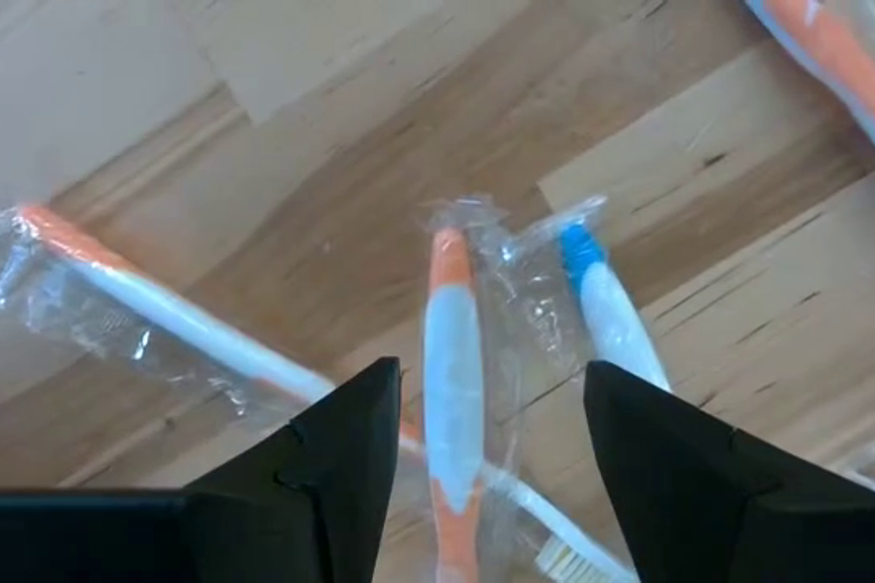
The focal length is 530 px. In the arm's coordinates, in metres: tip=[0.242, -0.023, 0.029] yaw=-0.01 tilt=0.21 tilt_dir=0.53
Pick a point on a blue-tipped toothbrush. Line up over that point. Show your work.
Blue-tipped toothbrush: pixel (601, 308)
Going straight down, the gripper lands at: (469, 355)
Gap right in the image: about 0.033 m
Gap up in the image: about 0.011 m
Image right, in the arm's axes = (cos(yaw), sin(yaw)) = (cos(-0.01), sin(-0.01)) = (1.000, -0.010)
Image up, in the arm's axes = (-sin(yaw), cos(yaw)) = (0.010, 1.000)
Move = gap right * image right + gap up * image up = 0.033 * (1.000, -0.010) + 0.011 * (0.010, 1.000) = (0.033, 0.011) m
New position = tip + move = (0.242, -0.023) + (0.033, 0.011) = (0.275, -0.012) m
Length of the move = sqrt(0.033^2 + 0.011^2) = 0.035 m
Lined up to begin with (within 0.02 m)? 0.035 >= 0.02, so no
